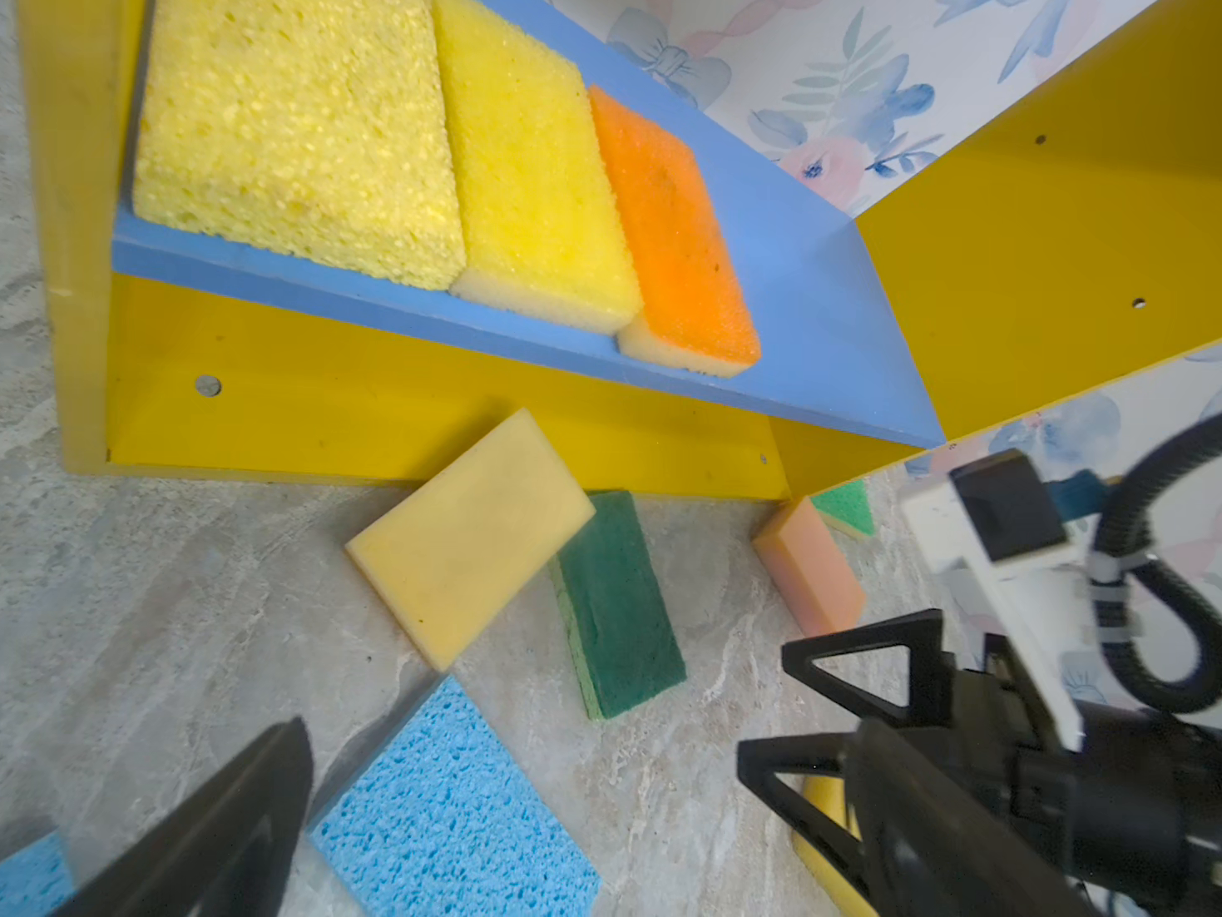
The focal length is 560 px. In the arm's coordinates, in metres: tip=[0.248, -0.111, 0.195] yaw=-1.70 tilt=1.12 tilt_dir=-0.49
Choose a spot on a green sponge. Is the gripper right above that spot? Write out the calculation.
Green sponge: at (609, 596)
Going straight down, the gripper lands at: (292, 776)
Error right in the image ≈ 0.152 m
Error up in the image ≈ 0.085 m
Image right, in the arm's axes = (cos(yaw), sin(yaw)) = (cos(-1.70), sin(-1.70)) = (-0.129, -0.992)
Image up, in the arm's axes = (-sin(yaw), cos(yaw)) = (0.992, -0.129)
Move = error right × image right + error up × image up = 0.152 × (-0.129, -0.992) + 0.085 × (0.992, -0.129) = (0.065, -0.162) m
New position = tip + move = (0.248, -0.111) + (0.065, -0.162) = (0.313, -0.273) m
Distance to move = √(0.065² + (-0.162)²) = 0.175 m
Lined up (within 0.02 m)? 0.175 ≥ 0.02, so no
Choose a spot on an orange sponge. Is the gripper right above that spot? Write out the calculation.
Orange sponge: at (692, 329)
Going straight down, the gripper lands at: (292, 776)
Error right in the image ≈ 0.076 m
Error up in the image ≈ 0.139 m
Image right, in the arm's axes = (cos(yaw), sin(yaw)) = (cos(-1.70), sin(-1.70)) = (-0.129, -0.992)
Image up, in the arm's axes = (-sin(yaw), cos(yaw)) = (0.992, -0.129)
Move = error right × image right + error up × image up = 0.076 × (-0.129, -0.992) + 0.139 × (0.992, -0.129) = (0.128, -0.093) m
New position = tip + move = (0.248, -0.111) + (0.128, -0.093) = (0.376, -0.204) m
Distance to move = √(0.128² + (-0.093)²) = 0.158 m
Lined up (within 0.02 m)? 0.158 ≥ 0.02, so no
